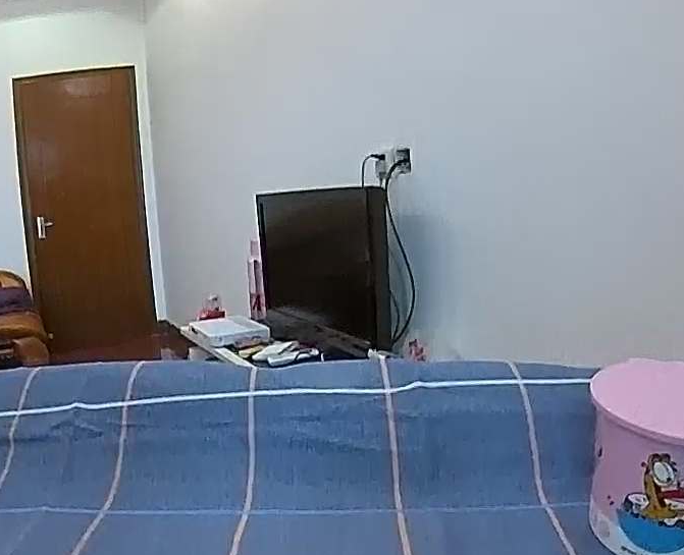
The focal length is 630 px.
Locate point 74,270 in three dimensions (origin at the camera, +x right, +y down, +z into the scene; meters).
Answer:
(-1.841, -0.125, 4.139)

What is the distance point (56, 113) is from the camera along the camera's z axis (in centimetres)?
401.3

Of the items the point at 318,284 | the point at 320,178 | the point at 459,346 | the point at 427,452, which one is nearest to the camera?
the point at 427,452

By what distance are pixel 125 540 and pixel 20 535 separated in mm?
69

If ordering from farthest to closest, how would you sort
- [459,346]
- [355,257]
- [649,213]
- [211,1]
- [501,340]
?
1. [211,1]
2. [355,257]
3. [459,346]
4. [501,340]
5. [649,213]

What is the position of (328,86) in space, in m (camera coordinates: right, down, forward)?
(-0.031, -0.658, 2.063)

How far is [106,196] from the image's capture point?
423.0 centimetres

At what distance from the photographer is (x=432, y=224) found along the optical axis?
1649 mm

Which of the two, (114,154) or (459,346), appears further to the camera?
(114,154)

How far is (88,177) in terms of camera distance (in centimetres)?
415.9

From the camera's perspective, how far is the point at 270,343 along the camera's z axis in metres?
2.07

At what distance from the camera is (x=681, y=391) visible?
29.6 cm

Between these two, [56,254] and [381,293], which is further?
[56,254]

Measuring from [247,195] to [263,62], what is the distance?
2.038ft

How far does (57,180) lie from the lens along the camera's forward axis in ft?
13.29

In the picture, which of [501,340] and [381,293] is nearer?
[501,340]

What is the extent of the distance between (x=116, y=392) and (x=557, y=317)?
1.07 m

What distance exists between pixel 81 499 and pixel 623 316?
1052mm

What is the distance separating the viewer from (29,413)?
1.316ft

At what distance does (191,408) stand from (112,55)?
4440 millimetres

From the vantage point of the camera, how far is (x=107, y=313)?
4.27 m

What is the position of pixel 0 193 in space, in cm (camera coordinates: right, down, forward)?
(-225.9, -70.8, 383.3)

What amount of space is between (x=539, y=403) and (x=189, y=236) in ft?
11.43
